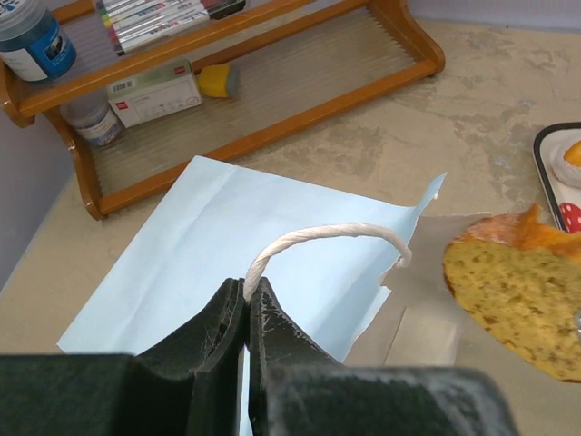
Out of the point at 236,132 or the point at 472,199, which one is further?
the point at 236,132

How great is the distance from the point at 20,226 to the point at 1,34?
0.824 feet

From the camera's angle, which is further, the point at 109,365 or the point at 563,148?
the point at 563,148

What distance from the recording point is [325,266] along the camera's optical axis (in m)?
0.389

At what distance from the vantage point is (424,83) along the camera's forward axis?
543 millimetres

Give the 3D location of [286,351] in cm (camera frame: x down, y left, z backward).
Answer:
(2.7, 0.1, -7.9)

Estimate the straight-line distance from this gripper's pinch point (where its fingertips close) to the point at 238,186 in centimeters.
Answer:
32.7

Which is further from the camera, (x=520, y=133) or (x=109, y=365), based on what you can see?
(x=520, y=133)

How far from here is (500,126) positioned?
0.501 m

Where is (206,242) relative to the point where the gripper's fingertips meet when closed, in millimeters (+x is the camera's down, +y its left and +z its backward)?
(1, 78, -281)

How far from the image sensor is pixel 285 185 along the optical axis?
0.464 m

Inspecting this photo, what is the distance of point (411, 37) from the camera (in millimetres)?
550

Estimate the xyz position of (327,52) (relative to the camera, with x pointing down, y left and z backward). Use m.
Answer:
(-0.245, -0.053, -0.583)

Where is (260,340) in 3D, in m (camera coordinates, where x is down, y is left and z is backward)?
(0.027, 0.007, -0.087)

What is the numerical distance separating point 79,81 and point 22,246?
258 mm

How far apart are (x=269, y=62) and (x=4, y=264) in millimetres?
453

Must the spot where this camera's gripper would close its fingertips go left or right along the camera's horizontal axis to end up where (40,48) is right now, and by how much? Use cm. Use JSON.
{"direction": "left", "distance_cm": 22.1}

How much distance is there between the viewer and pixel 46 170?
0.507 m

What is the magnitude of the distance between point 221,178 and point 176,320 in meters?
0.175

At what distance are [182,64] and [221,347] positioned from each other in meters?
0.484

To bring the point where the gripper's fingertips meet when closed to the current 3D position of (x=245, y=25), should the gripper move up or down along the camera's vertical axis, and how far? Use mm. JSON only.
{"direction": "up", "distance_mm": 221}

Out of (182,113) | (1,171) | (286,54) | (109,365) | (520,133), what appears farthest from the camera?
(286,54)

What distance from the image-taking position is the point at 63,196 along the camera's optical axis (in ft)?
1.657

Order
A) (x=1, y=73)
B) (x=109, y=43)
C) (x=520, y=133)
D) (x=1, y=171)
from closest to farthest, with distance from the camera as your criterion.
(x=1, y=73) → (x=109, y=43) → (x=1, y=171) → (x=520, y=133)

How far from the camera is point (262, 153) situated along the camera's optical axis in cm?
51.0

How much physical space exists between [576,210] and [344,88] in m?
0.311

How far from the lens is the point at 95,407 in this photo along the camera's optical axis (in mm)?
30
